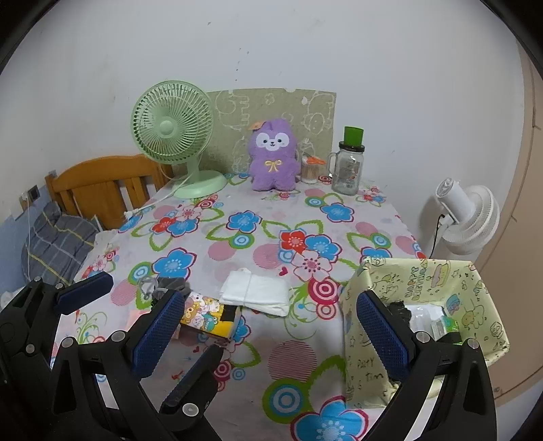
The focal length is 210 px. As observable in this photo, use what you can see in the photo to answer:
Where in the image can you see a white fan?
[468,217]

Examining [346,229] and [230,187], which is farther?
[230,187]

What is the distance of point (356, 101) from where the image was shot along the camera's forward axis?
0.511 meters

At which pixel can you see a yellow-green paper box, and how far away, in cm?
(441, 282), 21.3 cm

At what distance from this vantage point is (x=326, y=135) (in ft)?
1.941

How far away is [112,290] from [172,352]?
6.97 inches

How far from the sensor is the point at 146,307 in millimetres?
267

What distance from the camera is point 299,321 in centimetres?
25.9

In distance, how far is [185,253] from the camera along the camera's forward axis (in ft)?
1.205

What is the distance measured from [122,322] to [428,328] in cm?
44.5

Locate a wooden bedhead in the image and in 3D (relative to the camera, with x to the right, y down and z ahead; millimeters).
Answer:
[102, 187], at (-746, -203, 695)

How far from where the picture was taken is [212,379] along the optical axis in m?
0.083

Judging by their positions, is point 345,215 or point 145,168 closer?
point 345,215

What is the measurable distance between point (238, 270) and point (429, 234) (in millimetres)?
911

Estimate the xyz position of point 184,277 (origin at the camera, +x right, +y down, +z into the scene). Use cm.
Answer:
(-14.0, 7.5, 32.0)

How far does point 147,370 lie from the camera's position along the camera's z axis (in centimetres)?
6.2

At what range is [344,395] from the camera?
17.2cm

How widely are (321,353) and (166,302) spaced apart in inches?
8.15

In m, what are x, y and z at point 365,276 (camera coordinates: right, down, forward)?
(0.097, 0.045, 0.194)

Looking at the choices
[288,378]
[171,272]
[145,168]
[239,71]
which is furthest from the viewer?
[145,168]
